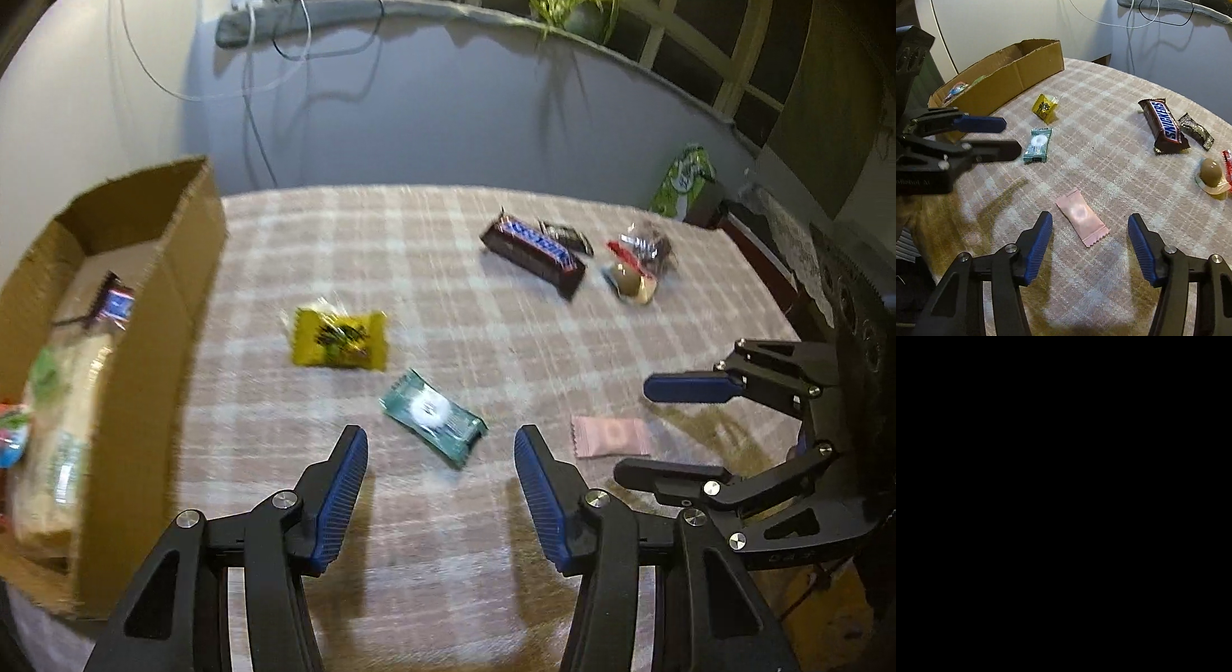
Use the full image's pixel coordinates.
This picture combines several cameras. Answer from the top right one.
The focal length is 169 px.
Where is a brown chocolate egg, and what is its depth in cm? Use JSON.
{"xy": [1212, 175], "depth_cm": 13.4}
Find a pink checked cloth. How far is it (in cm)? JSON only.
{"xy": [1115, 164], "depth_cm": 16.2}
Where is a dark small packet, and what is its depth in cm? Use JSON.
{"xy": [1195, 131], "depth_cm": 16.7}
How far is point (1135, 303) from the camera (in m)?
0.09
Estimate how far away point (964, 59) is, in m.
0.25
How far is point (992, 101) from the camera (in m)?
0.22
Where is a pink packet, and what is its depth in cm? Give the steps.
Position in the image: (1082, 221)
Endpoints: (1071, 224), (1092, 210)
Apparent size = sqrt((1092 - 1071)**2 + (224 - 210)**2) = 25 px
Physical size ~ 2.1 cm
Distance = focal length * physical size / apparent size = 169 * 2.1 / 25 = 14.2 cm
